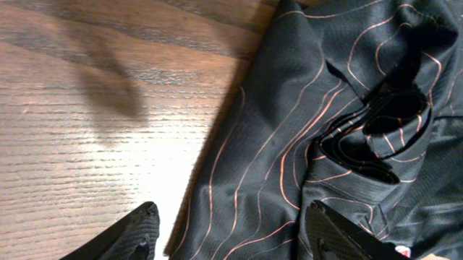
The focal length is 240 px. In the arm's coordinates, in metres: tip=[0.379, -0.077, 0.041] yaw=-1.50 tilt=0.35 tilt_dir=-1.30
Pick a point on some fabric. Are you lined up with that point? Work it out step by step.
Fabric: at (340, 136)
Where the gripper would land: (203, 156)
Error right in the picture ≈ 0.086 m
Error up in the picture ≈ 0.008 m
Picture right, in the arm's axes = (cos(yaw), sin(yaw)) = (cos(-1.50), sin(-1.50)) = (0.071, -0.997)
Picture up, in the arm's axes = (-sin(yaw), cos(yaw)) = (0.997, 0.071)
Move = error right * picture right + error up * picture up = 0.086 * (0.071, -0.997) + 0.008 * (0.997, 0.071) = (0.014, -0.085) m
Target = tip + move = (0.379, -0.077) + (0.014, -0.085) = (0.393, -0.162) m
Length of the move = sqrt(0.014^2 + (-0.085)^2) = 0.086 m
Lined up (within 0.02 m)? 0.086 >= 0.02, so no
